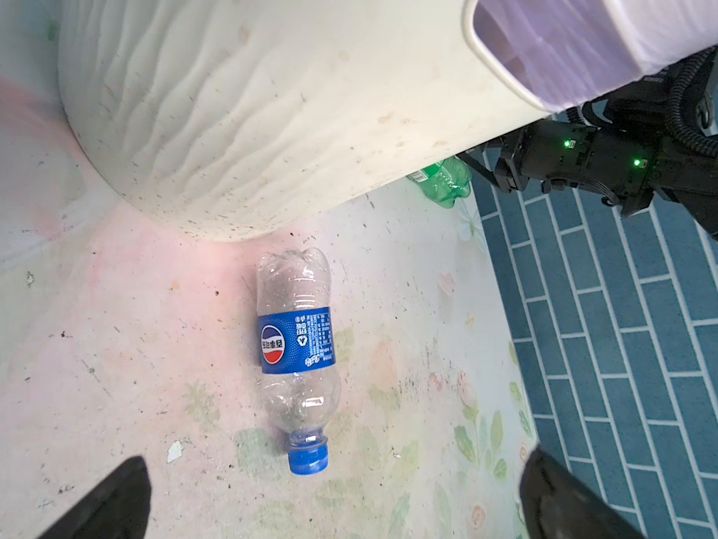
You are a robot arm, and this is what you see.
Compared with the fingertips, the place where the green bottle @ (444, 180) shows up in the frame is higher.
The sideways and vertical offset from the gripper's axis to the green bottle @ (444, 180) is 15.1 centimeters to the right and 5.9 centimeters down.
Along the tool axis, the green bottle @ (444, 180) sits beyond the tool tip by 42.0 centimeters.
